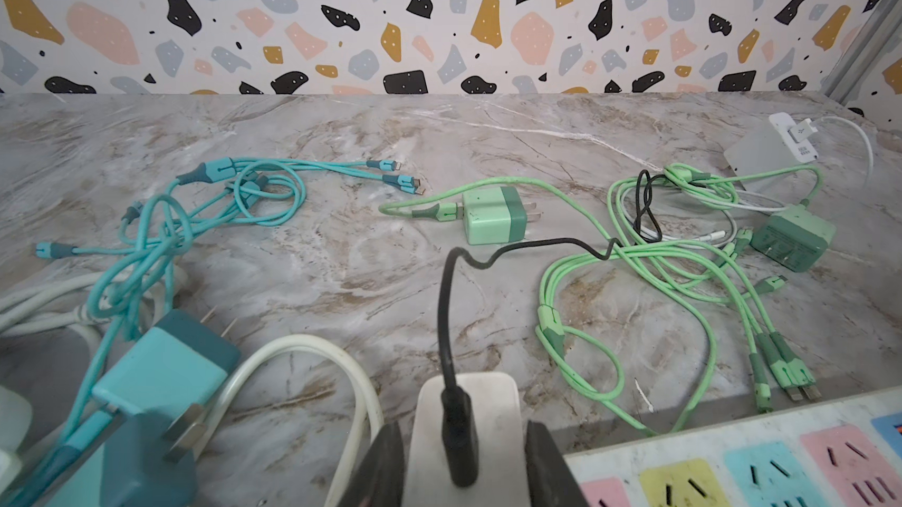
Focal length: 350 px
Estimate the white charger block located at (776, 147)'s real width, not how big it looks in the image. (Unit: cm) The white charger block located at (776, 147): about 4 cm.
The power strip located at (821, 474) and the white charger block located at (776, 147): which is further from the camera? That's the white charger block.
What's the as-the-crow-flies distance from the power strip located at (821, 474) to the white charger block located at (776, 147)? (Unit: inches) Looks like 11 in.
